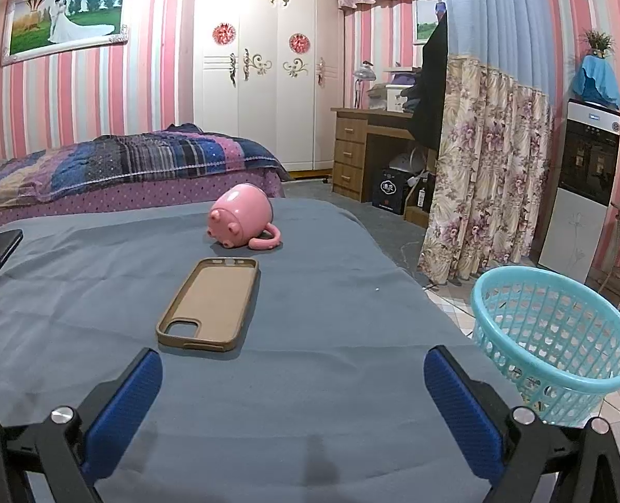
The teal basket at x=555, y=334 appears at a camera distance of 38.1 cm.
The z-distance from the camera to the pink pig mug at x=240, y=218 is 41.1 cm.
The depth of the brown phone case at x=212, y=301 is 31.0 cm.
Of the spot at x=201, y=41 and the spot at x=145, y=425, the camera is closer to the spot at x=145, y=425.
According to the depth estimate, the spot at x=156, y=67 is 249.5 cm from the camera.
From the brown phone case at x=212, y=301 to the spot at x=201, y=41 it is 271.1 cm.
